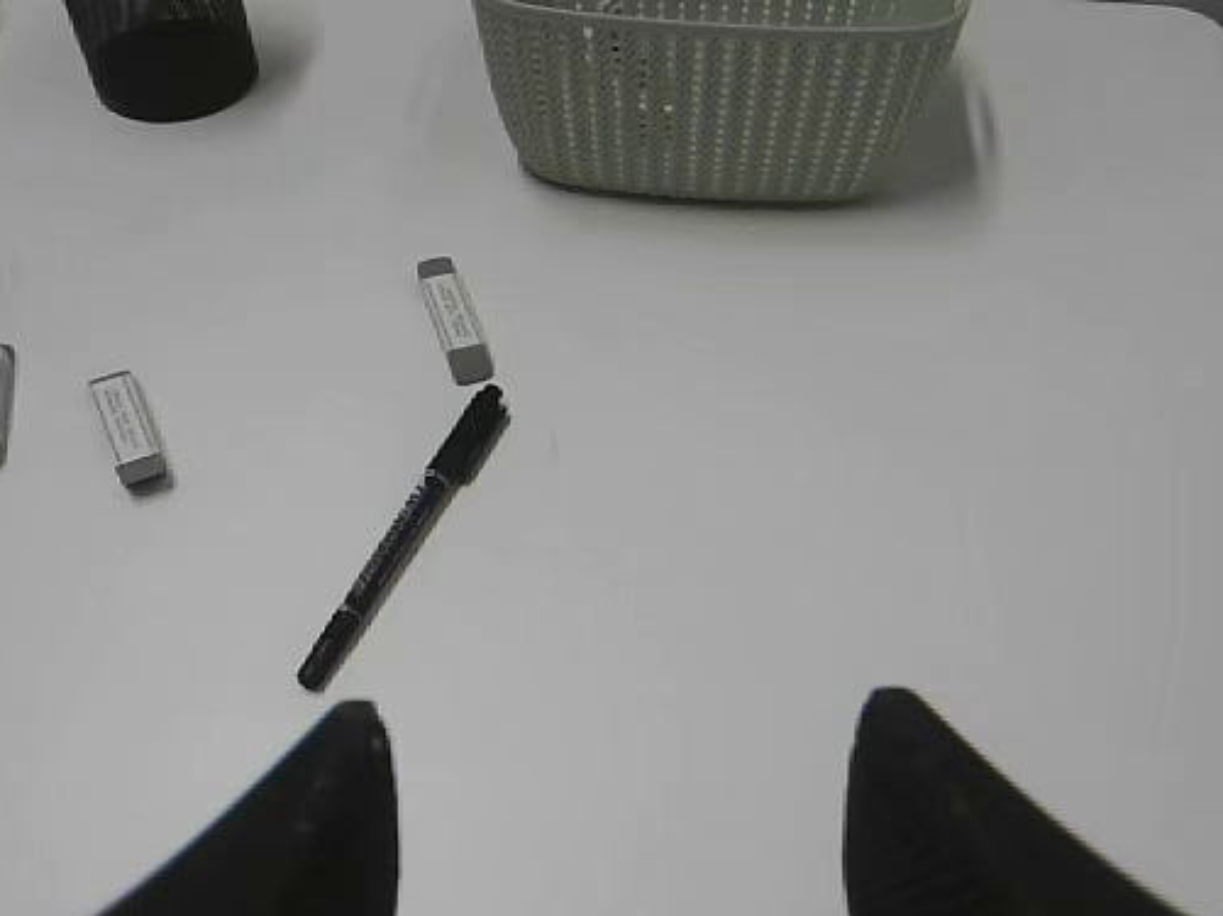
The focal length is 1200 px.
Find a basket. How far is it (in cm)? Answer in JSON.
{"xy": [711, 101], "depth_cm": 46.7}
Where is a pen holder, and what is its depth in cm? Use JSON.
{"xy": [162, 50], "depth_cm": 51.4}
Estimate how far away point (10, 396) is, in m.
0.436
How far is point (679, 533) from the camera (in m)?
0.406
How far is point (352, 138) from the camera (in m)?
0.533
